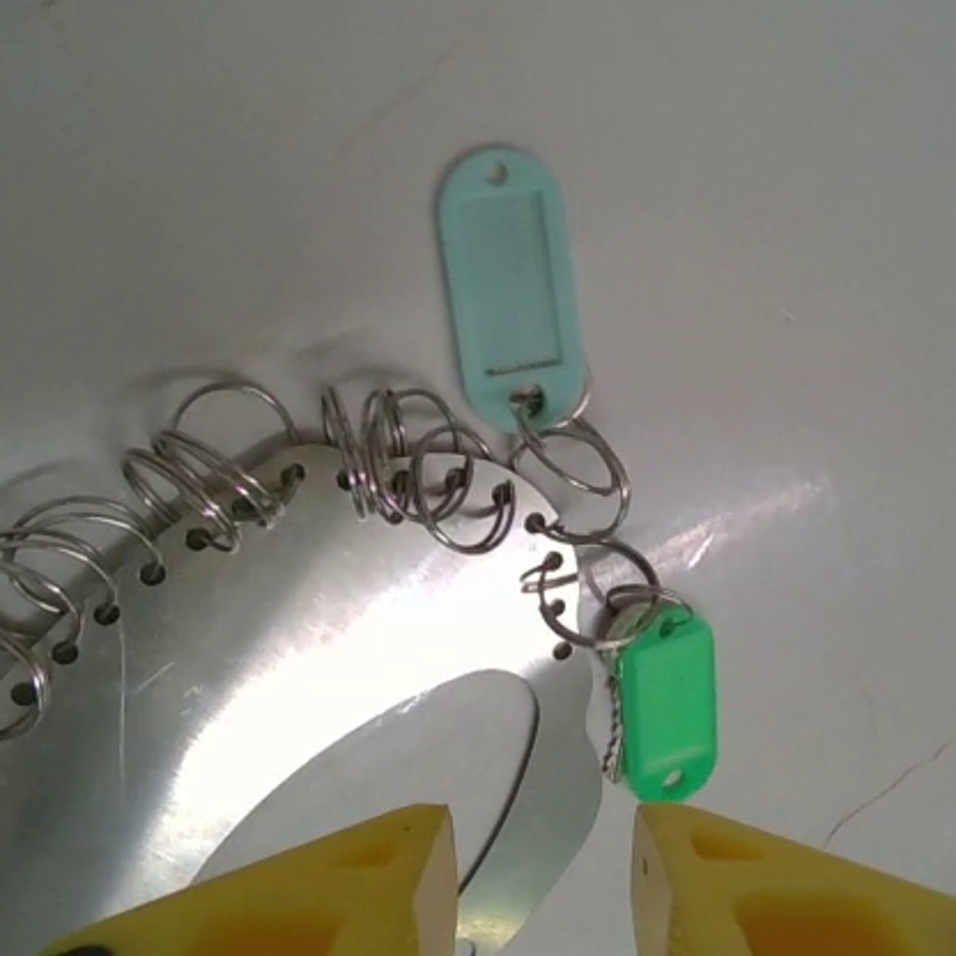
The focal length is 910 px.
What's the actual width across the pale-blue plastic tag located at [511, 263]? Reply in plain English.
In reality, the pale-blue plastic tag located at [511, 263] is 2.3 centimeters wide.
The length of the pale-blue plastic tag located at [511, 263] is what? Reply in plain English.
The longest measurement of the pale-blue plastic tag located at [511, 263] is around 4.1 centimeters.
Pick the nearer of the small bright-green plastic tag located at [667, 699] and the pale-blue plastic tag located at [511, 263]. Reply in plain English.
Of the small bright-green plastic tag located at [667, 699] and the pale-blue plastic tag located at [511, 263], the one in front from the camera's view is the pale-blue plastic tag.
